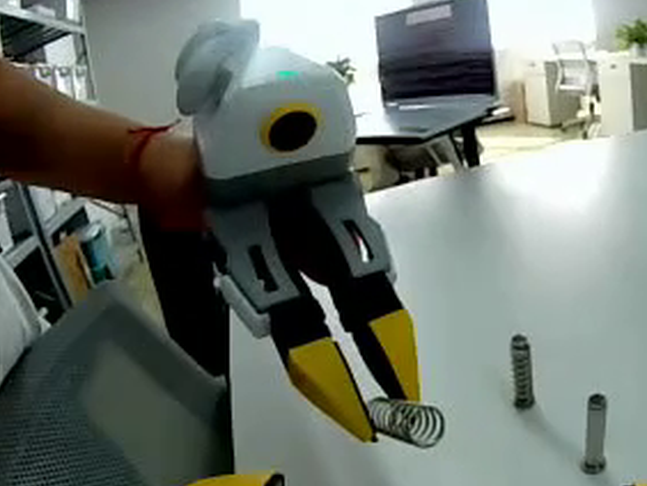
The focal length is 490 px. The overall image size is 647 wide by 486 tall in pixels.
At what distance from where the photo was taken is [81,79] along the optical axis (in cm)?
290.5

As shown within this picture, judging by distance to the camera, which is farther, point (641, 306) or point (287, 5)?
point (287, 5)

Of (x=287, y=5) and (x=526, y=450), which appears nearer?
(x=526, y=450)

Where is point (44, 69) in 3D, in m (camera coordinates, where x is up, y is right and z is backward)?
(0.907, -1.561, -2.212)

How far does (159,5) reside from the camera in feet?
12.481

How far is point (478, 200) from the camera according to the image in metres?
0.744

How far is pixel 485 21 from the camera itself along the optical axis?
0.883 meters

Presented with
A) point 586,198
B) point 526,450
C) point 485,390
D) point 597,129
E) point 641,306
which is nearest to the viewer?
point 526,450

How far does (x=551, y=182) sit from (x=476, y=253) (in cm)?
28.4

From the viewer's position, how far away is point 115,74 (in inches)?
153.59

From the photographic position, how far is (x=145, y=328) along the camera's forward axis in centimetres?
40.7

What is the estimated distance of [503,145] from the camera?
3.914 m

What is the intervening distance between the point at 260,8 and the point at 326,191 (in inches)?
167.28

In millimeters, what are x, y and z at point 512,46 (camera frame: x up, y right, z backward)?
(1978, 1788, -4285)

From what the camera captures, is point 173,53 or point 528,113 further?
point 528,113

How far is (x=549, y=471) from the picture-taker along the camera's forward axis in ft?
0.847

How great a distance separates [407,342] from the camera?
0.210 m

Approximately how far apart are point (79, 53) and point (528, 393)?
3.589 metres

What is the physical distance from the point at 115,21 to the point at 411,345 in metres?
4.548

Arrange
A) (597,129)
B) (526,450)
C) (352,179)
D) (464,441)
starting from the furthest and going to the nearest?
(597,129) > (464,441) > (526,450) > (352,179)

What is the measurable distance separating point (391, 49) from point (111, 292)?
93.4 centimetres

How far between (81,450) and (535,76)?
15.695ft

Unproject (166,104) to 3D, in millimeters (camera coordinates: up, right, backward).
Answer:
(1201, -1434, -4051)
